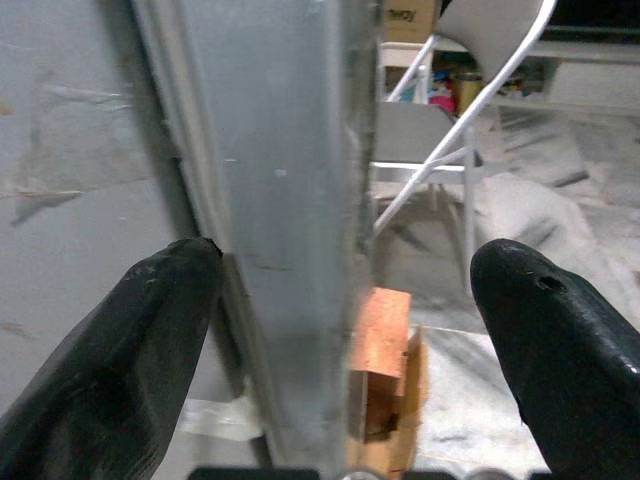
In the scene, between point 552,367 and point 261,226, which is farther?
point 261,226

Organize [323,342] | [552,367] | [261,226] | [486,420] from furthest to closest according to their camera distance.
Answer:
[486,420], [323,342], [261,226], [552,367]

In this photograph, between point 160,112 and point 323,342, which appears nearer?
point 160,112

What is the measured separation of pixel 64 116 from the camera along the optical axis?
0.282ft

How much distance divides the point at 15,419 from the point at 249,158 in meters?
0.060

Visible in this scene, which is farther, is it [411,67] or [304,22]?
[411,67]

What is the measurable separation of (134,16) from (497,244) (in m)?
0.090

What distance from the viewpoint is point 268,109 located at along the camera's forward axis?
0.083m

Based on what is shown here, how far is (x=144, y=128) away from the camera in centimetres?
8.8

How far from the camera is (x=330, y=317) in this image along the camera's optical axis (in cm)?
12.2

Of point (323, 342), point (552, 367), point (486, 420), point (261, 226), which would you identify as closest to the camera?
point (552, 367)

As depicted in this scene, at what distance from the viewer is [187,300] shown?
8.0 cm

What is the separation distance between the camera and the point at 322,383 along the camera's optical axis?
14.3 cm

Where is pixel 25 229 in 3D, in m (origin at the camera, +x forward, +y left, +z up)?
(0.101, 0.074, 0.002)

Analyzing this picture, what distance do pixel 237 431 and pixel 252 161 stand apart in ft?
0.387

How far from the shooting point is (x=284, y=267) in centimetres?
10.9

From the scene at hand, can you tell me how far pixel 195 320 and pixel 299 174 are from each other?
0.126ft

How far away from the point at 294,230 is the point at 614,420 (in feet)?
0.232

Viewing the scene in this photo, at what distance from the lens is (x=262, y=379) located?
14.2 cm

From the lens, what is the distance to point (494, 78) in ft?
2.405

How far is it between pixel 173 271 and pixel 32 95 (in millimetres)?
48

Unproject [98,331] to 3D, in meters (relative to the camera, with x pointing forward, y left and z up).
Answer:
(0.062, 0.034, -0.014)

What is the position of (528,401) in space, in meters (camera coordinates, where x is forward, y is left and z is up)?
(0.077, -0.039, -0.031)
